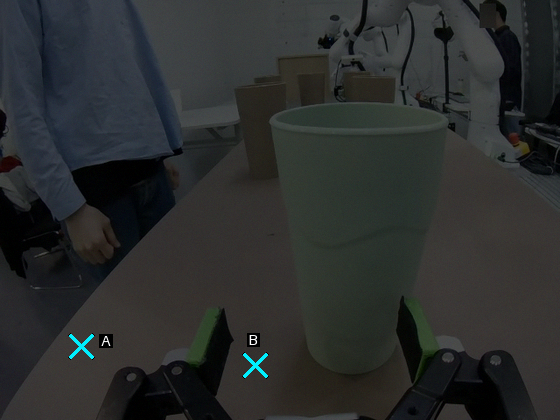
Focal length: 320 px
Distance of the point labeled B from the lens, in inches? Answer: 8.2
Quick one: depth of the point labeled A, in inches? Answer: 8.7
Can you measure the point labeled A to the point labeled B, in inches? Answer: 6.1
